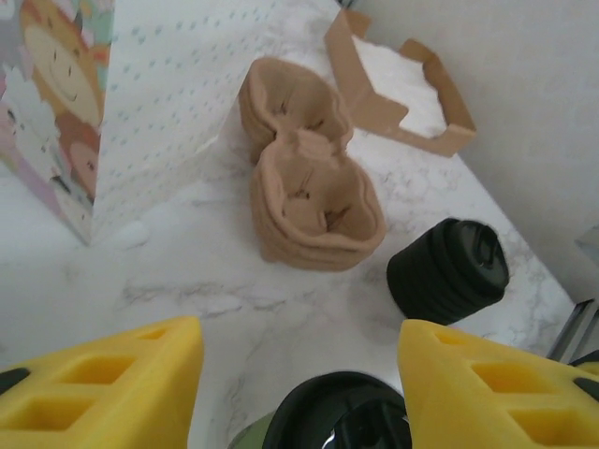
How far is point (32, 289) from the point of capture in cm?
22.6

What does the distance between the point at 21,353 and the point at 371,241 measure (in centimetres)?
23.6

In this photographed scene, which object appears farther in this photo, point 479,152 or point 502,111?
point 479,152

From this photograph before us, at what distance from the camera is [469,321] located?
0.409 meters

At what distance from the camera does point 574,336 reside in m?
0.502

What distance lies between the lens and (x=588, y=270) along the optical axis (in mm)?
579

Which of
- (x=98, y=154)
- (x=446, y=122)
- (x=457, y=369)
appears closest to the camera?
(x=457, y=369)

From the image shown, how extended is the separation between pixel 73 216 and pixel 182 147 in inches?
3.37

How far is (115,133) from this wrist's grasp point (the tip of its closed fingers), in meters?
0.145

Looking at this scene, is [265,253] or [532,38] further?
[532,38]

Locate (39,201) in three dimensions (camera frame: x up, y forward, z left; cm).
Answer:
(1.5, 25.5, 18.2)

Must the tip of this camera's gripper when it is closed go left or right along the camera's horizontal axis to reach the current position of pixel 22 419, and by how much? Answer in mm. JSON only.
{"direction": "left", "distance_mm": 43}

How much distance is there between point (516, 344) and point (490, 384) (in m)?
0.433

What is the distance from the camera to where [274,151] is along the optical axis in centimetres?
29.2

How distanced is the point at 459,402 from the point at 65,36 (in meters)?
0.185

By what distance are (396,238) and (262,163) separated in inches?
8.34

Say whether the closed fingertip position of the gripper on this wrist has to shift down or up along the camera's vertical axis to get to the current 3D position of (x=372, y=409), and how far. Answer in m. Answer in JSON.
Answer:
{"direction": "down", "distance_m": 0.048}

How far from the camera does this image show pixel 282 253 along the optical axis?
10.63 inches

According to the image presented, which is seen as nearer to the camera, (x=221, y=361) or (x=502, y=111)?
(x=221, y=361)

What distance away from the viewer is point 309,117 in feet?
1.281

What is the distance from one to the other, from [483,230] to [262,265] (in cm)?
21.3

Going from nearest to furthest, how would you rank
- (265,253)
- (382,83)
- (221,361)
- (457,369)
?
(457,369) → (221,361) → (265,253) → (382,83)

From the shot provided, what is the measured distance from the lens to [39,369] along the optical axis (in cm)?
6.5

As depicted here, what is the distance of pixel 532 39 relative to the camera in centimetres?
56.1

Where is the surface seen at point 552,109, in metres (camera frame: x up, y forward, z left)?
(0.175, 0.562, -0.395)

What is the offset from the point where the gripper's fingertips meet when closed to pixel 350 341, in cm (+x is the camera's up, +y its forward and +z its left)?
(-7.4, 22.4, -4.5)

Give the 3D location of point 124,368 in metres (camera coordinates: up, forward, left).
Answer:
(-0.028, 0.070, 0.034)
